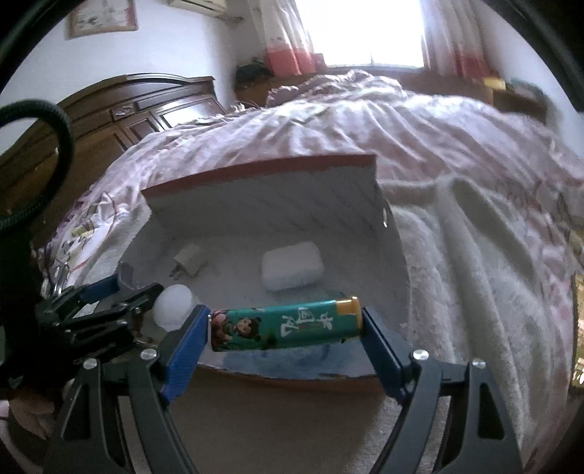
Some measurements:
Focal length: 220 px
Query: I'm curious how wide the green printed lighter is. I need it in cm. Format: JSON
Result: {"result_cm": 2.1}
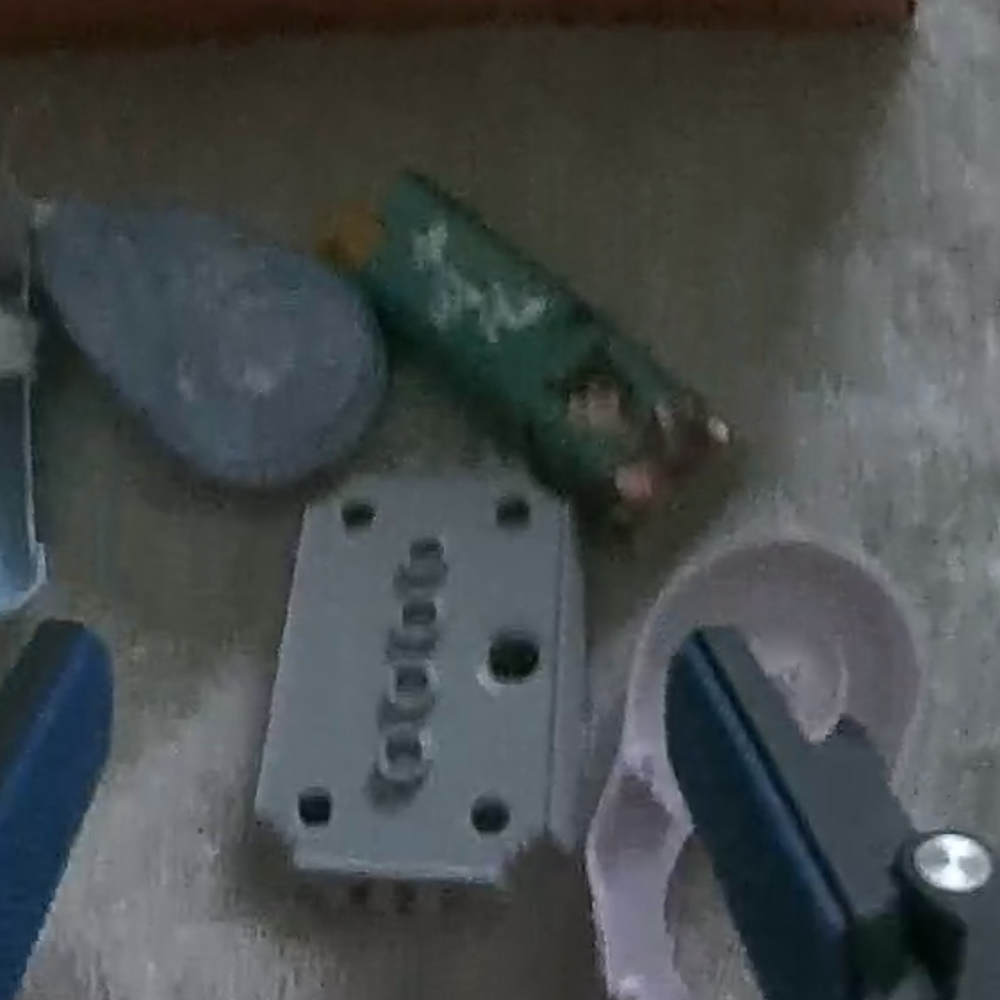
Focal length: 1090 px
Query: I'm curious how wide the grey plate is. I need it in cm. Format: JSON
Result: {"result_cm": 4.4}
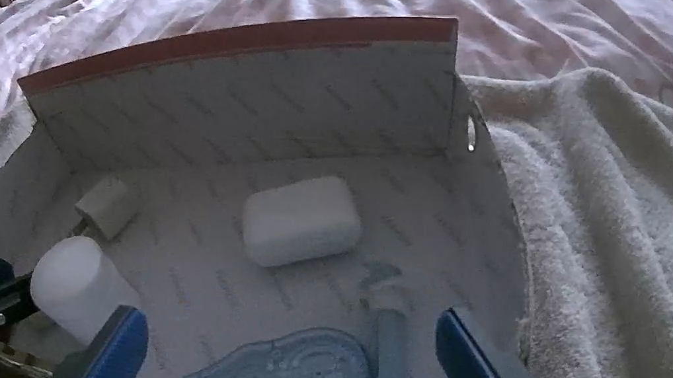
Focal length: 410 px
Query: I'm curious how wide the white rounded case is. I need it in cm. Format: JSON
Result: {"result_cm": 4.0}
